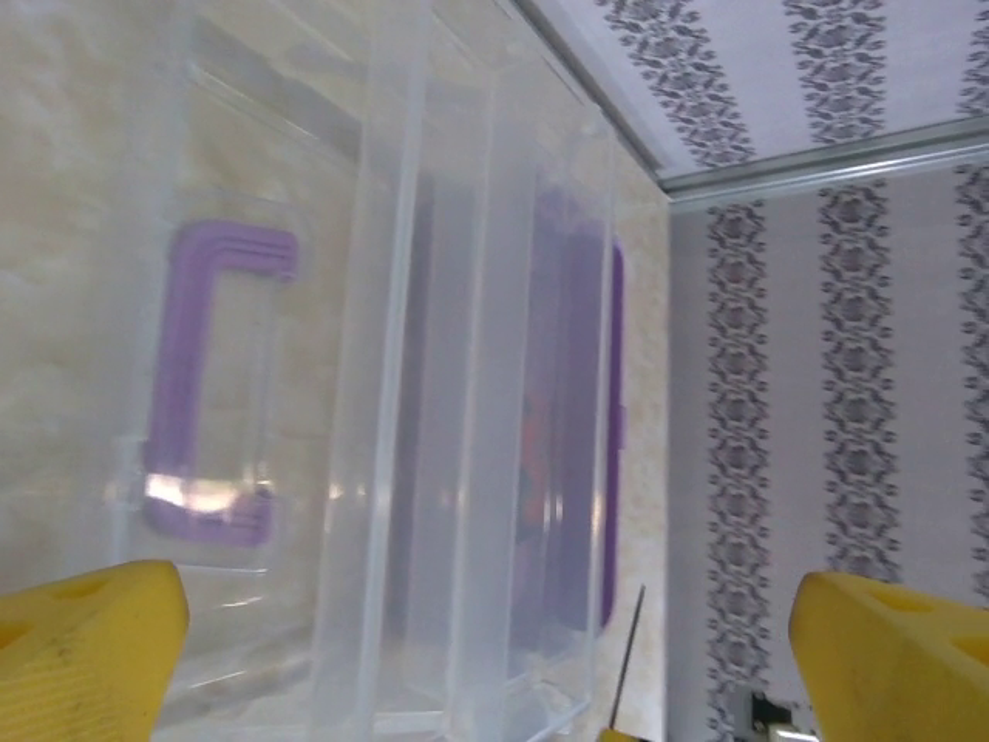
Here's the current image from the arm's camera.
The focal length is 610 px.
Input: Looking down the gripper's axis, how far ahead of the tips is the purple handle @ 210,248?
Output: 0.171 m
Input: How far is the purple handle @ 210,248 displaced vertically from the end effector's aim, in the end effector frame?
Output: Up: 0.011 m
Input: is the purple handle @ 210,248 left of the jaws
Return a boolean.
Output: True
